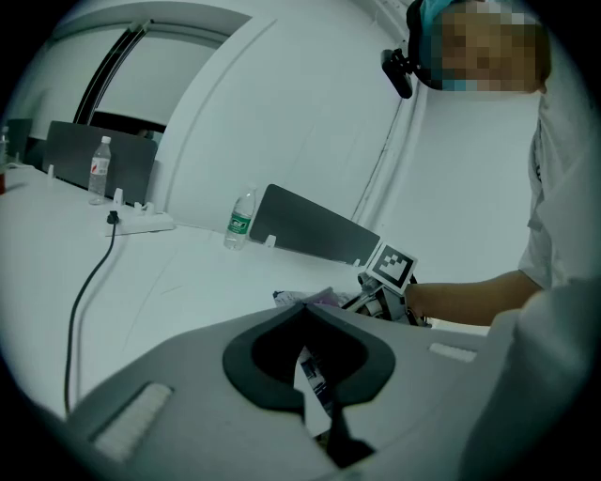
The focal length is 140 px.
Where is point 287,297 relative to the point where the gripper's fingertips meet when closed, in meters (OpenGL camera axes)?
(-0.048, -0.103, -0.237)

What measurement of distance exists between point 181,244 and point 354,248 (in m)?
0.830

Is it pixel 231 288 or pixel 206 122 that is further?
pixel 206 122

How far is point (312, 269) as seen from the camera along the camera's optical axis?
1.921 feet

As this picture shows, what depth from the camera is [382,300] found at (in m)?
0.184

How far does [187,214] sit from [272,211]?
0.376 meters

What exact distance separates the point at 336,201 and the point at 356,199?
0.161 metres

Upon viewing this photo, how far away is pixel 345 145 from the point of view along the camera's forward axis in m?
0.691

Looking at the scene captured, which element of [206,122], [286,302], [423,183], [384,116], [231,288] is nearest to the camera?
[231,288]

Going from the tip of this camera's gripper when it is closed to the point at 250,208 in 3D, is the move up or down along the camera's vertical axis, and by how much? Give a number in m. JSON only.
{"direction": "up", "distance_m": 0.145}

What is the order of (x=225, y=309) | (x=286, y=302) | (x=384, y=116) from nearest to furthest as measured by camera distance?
(x=225, y=309) → (x=286, y=302) → (x=384, y=116)

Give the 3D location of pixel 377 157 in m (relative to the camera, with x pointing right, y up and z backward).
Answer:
(0.502, 0.538, -0.814)

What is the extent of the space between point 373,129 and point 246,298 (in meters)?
1.094

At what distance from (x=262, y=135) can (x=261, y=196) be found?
271mm

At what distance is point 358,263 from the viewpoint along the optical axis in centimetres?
89.9

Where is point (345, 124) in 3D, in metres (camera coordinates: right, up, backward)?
(0.230, 0.623, -0.642)

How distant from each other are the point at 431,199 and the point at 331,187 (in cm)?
73.4

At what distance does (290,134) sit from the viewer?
1.849ft

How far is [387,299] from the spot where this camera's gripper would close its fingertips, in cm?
13.5

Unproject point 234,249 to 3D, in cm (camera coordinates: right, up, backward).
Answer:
(-23.2, -4.1, -44.5)

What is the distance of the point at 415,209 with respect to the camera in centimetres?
84.6

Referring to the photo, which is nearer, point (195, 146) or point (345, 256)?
point (195, 146)

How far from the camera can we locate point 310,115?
1.826ft

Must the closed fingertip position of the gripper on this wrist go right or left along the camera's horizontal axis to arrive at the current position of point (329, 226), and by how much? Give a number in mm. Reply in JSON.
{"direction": "right", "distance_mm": 119}

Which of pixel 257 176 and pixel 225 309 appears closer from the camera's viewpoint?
pixel 225 309

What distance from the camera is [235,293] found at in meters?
0.278

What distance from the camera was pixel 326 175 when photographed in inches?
28.24
